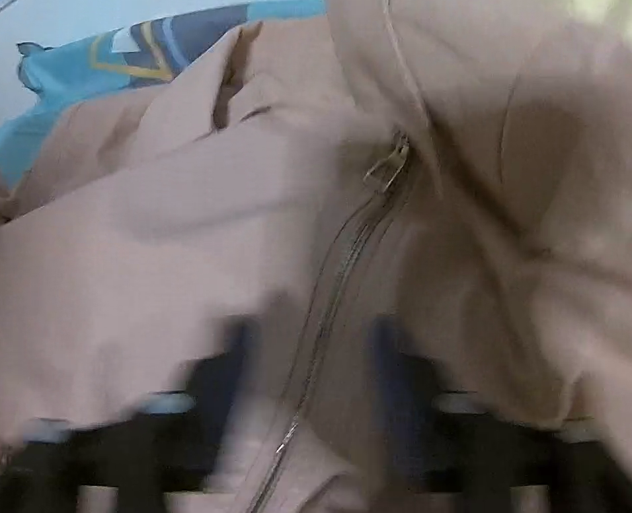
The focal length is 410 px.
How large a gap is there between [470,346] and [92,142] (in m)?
0.27

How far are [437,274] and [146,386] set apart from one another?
11.7cm

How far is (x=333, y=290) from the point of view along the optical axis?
0.15m

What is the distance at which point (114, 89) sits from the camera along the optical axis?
436 mm

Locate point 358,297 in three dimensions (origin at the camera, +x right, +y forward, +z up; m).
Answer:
(0.015, 0.145, -0.015)

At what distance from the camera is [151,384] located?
0.466 feet

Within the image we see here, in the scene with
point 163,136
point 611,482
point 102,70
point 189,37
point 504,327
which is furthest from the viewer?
point 102,70

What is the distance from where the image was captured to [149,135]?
237 mm

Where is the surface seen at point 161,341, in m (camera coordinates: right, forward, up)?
(-0.060, 0.151, -0.034)

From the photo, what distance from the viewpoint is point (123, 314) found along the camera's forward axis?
0.16 m

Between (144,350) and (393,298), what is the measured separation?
98 millimetres

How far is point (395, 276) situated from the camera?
0.14 meters

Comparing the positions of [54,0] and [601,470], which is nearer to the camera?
[601,470]

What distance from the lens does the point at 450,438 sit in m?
0.07

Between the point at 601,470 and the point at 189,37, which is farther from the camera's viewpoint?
the point at 189,37

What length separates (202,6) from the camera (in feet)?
1.10

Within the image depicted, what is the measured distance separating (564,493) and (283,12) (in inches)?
14.10

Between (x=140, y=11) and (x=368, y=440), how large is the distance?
45.7 cm

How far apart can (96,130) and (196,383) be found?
0.820 feet

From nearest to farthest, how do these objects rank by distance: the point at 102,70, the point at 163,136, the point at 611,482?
1. the point at 611,482
2. the point at 163,136
3. the point at 102,70

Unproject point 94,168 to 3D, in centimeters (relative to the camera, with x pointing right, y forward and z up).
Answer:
(-14.7, 24.1, 5.7)

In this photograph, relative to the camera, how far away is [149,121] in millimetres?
244

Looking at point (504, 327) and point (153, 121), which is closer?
point (504, 327)
